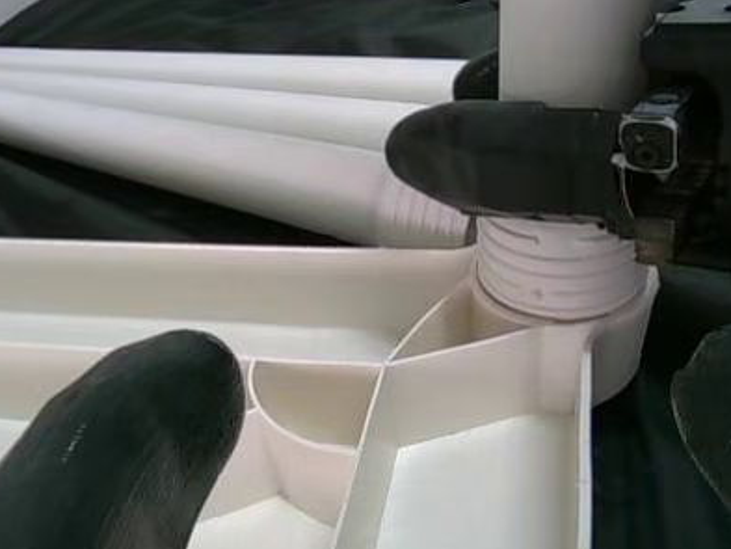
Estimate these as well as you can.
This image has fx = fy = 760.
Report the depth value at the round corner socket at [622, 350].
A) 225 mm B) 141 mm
A

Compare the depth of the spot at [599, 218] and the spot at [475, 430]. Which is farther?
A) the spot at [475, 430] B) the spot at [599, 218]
A

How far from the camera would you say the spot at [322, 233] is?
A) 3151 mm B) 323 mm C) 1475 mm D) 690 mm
B

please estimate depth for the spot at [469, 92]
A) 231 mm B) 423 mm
A

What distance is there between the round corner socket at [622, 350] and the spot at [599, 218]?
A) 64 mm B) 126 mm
A

